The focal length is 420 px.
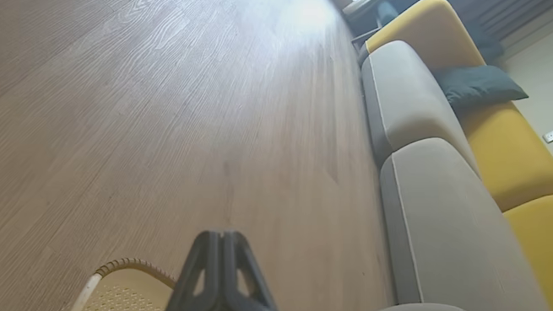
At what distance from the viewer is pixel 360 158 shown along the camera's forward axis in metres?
1.868

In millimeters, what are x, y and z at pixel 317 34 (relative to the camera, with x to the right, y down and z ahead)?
(218, -677, 2426)

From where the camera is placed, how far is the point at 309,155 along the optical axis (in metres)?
1.417

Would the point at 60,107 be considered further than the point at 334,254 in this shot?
No

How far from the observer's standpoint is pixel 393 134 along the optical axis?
195.2 cm

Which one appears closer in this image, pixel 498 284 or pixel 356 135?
pixel 498 284

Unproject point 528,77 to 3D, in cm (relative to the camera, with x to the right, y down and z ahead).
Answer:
(173.1, -53.2, 306.8)

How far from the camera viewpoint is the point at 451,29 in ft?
9.130

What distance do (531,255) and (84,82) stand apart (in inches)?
68.35

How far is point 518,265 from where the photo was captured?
1.403 meters

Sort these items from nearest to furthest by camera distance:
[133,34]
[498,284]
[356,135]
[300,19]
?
[133,34]
[498,284]
[356,135]
[300,19]

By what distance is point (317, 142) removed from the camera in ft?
5.076

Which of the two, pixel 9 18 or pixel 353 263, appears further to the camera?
pixel 353 263

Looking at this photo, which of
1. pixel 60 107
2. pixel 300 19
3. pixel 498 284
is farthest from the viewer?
pixel 300 19

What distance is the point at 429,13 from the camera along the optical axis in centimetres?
277.6

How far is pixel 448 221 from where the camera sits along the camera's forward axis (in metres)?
1.395

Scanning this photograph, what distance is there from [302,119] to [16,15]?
1019 millimetres

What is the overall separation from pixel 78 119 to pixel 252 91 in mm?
703

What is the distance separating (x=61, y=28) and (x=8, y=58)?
6.70 inches

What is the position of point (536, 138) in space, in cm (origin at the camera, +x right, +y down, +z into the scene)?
(127.8, -7.9, 217.0)

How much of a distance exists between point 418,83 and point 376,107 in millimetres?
231

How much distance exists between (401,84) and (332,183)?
3.344ft

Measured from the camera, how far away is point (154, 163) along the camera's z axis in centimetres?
79.7
